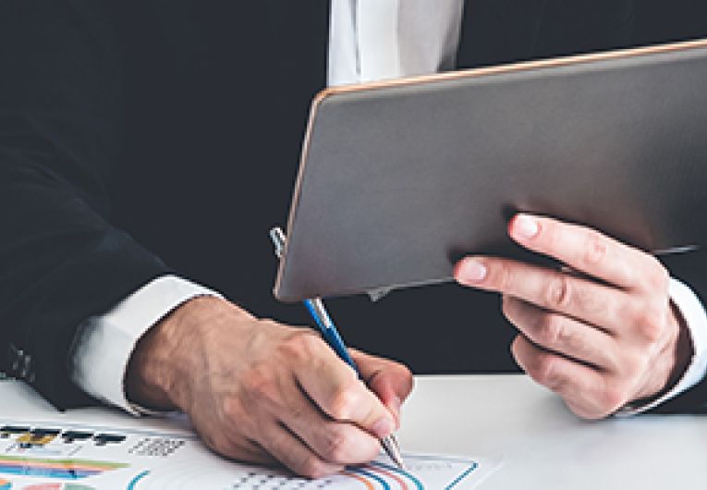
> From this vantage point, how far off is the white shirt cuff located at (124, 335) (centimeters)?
Approximately 84.8 centimeters.
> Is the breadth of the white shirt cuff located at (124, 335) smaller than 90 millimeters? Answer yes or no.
yes
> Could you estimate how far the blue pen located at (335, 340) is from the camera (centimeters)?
The depth is 79.2 centimeters.
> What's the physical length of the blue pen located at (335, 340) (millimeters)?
Looks like 132 millimeters.
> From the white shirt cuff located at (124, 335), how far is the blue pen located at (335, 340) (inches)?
Around 4.9 inches, point to point.
